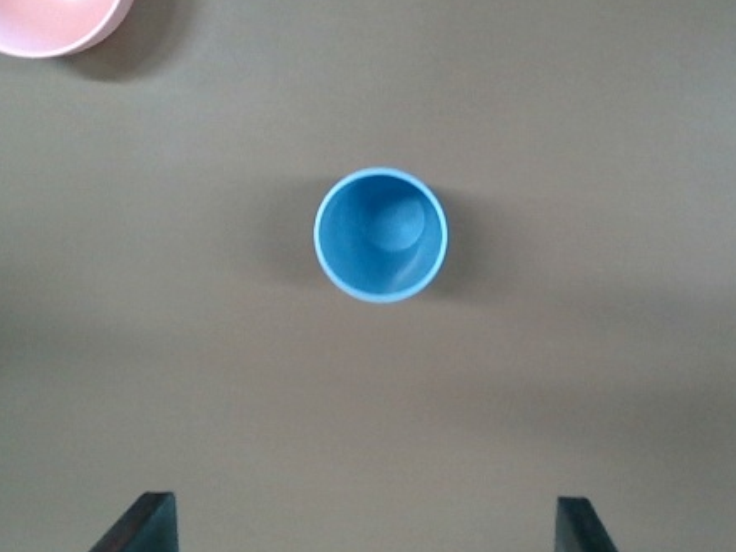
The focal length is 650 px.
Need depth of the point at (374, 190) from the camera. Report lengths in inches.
~18.0 inches

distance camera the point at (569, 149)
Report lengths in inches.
~18.1 inches

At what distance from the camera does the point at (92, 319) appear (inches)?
~20.7 inches

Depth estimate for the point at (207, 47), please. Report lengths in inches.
~18.7 inches

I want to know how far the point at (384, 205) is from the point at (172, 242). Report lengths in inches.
~6.5 inches

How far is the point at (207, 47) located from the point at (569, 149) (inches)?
~10.7 inches

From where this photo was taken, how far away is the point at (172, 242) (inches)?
~19.9 inches

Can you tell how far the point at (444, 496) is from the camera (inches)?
~20.5 inches

